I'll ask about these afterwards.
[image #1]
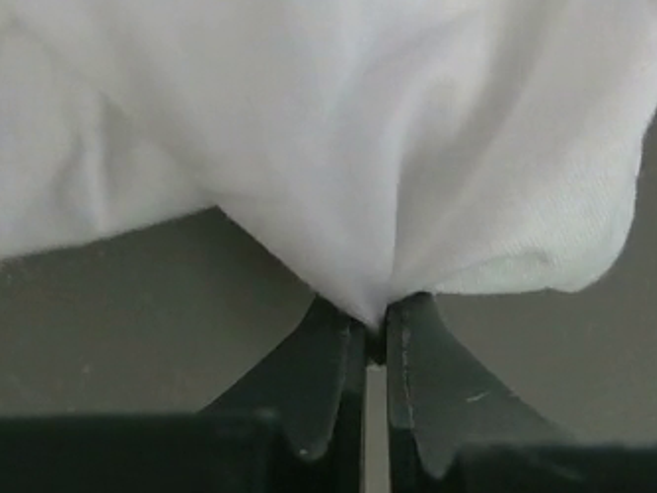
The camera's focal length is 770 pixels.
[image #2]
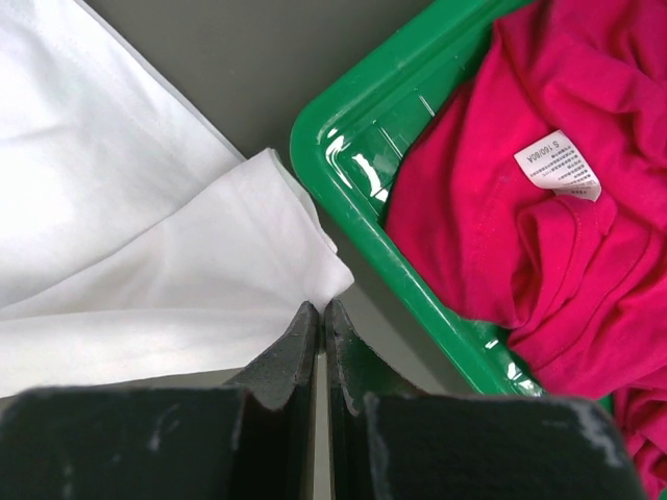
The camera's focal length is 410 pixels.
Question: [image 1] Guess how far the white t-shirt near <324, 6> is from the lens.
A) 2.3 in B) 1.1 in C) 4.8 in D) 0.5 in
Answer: C) 4.8 in

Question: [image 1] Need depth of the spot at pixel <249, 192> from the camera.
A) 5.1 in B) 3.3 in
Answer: A) 5.1 in

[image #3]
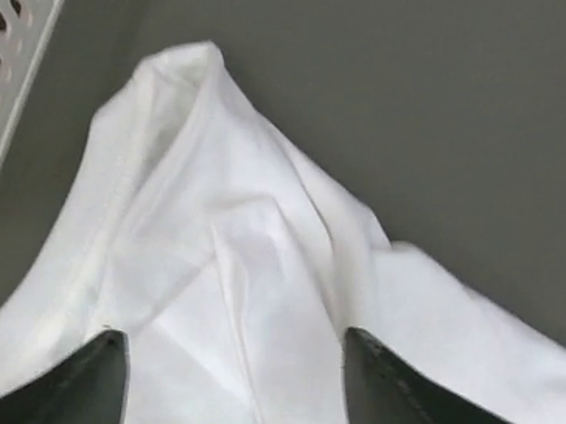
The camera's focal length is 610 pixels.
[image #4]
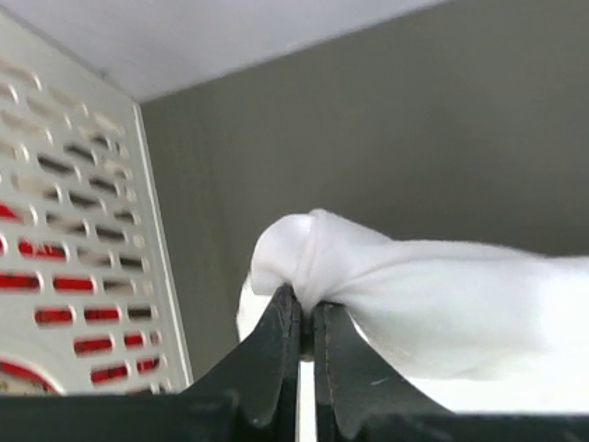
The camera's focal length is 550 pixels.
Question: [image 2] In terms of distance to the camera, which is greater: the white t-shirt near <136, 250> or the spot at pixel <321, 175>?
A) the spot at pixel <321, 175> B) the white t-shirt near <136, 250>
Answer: B) the white t-shirt near <136, 250>

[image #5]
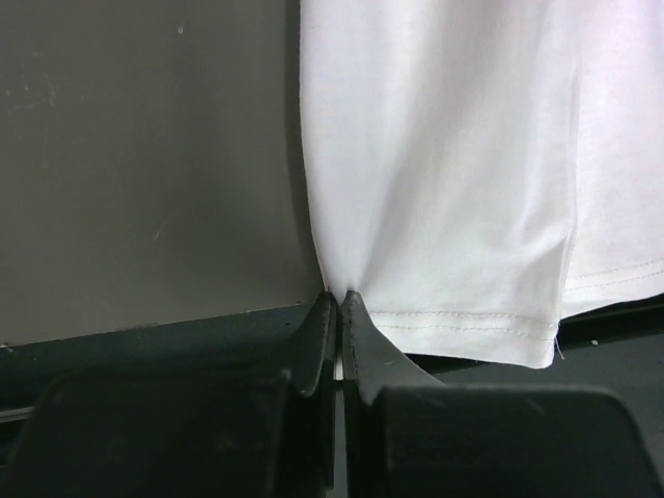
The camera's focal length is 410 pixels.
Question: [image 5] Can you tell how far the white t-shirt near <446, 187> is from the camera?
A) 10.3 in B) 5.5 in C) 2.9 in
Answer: B) 5.5 in

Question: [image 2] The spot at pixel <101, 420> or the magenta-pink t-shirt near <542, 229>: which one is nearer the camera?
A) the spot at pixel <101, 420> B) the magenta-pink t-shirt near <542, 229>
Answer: A) the spot at pixel <101, 420>

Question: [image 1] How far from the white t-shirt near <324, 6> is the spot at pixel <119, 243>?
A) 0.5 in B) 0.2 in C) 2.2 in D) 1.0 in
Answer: C) 2.2 in

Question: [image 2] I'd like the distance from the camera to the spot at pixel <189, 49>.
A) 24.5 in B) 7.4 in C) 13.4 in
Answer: B) 7.4 in

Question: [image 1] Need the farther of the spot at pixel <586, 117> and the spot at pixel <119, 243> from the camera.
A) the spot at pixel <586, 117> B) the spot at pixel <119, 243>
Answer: B) the spot at pixel <119, 243>

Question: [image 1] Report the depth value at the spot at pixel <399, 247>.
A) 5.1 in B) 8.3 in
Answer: A) 5.1 in

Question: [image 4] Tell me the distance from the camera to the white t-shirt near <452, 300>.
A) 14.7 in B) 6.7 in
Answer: B) 6.7 in

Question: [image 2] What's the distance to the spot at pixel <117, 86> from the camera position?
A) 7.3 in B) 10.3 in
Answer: A) 7.3 in

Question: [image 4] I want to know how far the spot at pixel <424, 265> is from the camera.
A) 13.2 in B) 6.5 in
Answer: B) 6.5 in

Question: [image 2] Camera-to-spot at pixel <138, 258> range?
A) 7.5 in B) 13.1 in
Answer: A) 7.5 in

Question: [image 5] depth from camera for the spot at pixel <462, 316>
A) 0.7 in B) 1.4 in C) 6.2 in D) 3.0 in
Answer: C) 6.2 in

